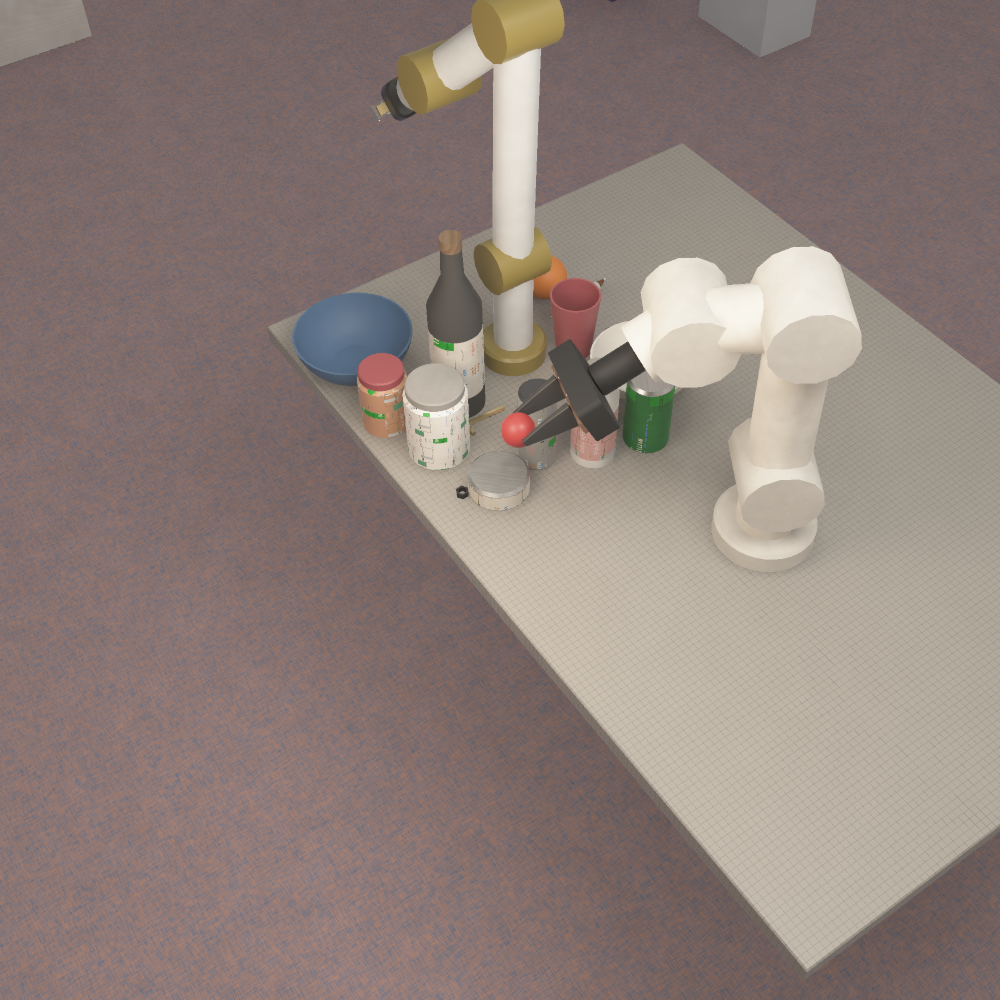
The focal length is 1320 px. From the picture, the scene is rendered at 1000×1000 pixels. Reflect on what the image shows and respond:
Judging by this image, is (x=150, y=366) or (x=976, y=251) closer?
(x=150, y=366)

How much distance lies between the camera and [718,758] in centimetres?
154.9

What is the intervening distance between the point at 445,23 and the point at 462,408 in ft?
8.061

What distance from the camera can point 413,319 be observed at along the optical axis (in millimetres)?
2044

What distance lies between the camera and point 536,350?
1945 mm

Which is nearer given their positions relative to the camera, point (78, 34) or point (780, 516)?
point (780, 516)

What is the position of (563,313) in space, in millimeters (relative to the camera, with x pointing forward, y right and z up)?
(1898, 91, 268)

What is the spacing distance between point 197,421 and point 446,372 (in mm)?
1222

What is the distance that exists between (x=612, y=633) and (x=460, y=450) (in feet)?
1.139

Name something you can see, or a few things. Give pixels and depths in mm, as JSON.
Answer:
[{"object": "can", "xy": [498, 480], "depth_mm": 1784}, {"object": "cup", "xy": [575, 312], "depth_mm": 1889}]

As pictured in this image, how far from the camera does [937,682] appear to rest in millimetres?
1611

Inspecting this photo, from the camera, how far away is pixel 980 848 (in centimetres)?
219.8

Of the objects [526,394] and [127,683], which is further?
[127,683]

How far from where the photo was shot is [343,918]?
2138mm

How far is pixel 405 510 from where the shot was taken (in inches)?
105.74

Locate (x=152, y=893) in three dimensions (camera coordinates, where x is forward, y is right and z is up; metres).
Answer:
(2.171, -0.571, -0.647)

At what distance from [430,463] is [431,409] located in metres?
0.105

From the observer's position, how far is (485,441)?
1878 mm
